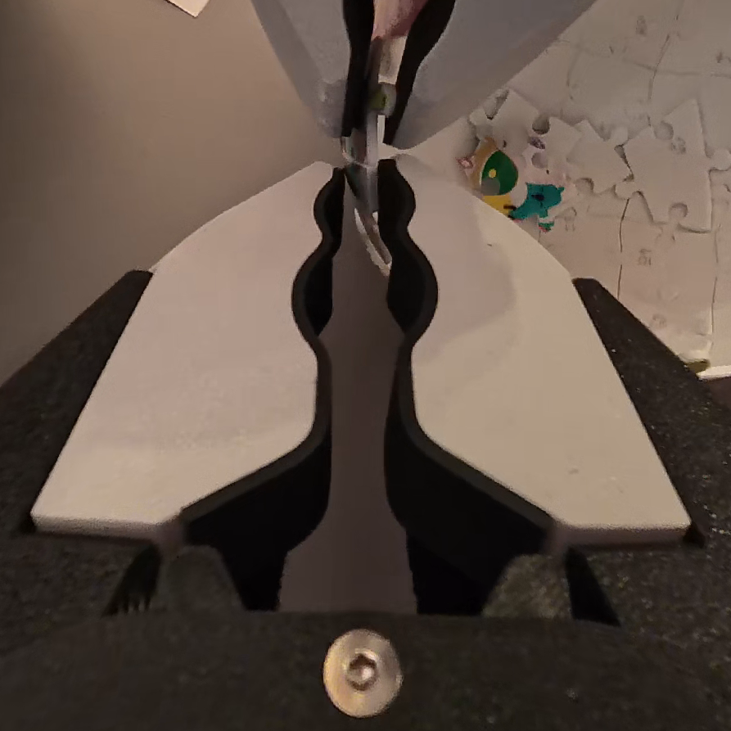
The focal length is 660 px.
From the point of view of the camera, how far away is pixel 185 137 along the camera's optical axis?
0.664 feet

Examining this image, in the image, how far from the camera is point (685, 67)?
0.516 feet

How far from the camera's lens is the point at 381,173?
0.122 metres

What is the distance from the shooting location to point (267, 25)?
9.8 centimetres

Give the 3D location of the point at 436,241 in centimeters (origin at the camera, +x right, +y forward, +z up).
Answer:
(1.1, 10.0, 2.0)

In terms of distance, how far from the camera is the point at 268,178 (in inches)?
8.10

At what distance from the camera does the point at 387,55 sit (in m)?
0.113

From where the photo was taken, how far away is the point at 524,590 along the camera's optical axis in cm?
6.4

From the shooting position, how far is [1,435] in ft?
0.246

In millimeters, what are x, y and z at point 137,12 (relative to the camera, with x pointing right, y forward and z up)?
(-76, 197, 118)

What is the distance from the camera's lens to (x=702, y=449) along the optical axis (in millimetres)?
75
